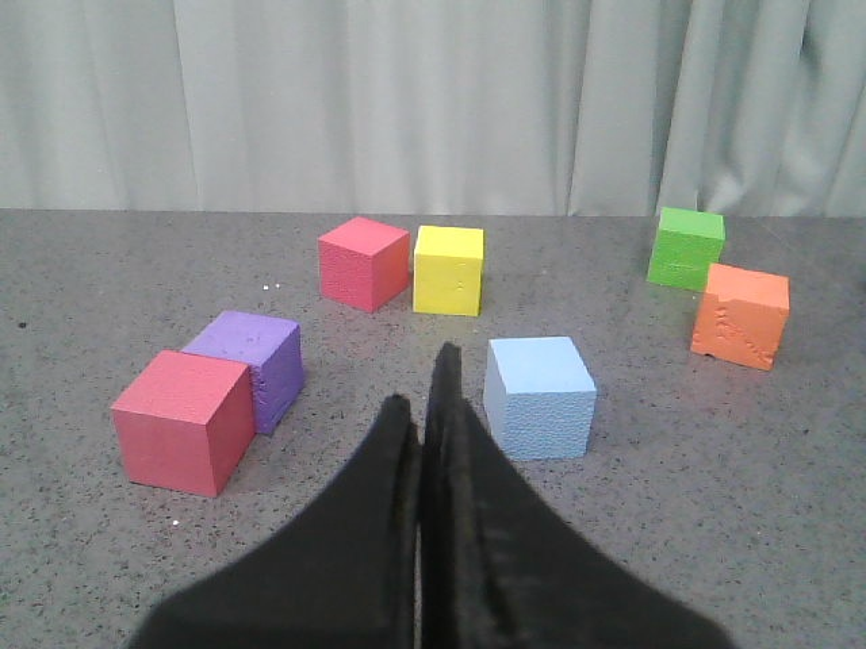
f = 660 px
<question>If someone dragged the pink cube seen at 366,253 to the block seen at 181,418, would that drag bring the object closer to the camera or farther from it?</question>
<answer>closer</answer>
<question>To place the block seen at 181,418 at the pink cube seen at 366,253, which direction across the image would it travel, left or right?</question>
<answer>right</answer>
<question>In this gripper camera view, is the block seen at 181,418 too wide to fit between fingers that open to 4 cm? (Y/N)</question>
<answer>Y</answer>
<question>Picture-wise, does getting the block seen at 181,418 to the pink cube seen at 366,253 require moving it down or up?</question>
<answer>up</answer>
